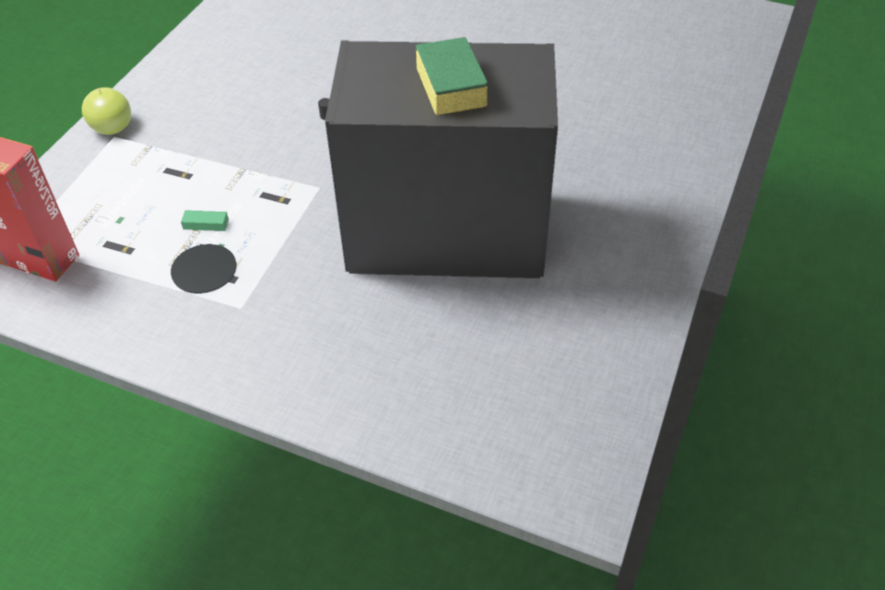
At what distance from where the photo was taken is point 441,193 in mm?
1288

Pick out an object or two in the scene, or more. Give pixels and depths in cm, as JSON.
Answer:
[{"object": "coaster", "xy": [203, 268], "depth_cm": 142.5}]

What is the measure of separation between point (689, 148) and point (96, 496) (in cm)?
143.1

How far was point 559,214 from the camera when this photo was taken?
1494mm

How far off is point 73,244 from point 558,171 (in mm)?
758

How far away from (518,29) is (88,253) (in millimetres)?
888

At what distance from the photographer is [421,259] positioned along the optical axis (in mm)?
1389

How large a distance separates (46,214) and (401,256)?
503mm

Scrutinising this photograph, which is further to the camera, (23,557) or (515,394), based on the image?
(23,557)

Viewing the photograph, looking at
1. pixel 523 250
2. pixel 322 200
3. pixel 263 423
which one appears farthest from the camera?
pixel 322 200

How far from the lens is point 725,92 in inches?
66.33

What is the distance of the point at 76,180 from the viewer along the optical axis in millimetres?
1561

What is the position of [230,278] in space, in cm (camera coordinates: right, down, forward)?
(-31.1, -2.4, 141.1)

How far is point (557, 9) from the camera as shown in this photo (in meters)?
1.860

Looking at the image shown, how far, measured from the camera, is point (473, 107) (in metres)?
1.217

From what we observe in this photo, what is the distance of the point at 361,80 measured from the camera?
4.144 ft

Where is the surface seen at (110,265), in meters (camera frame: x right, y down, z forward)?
(-0.496, -0.043, 1.437)
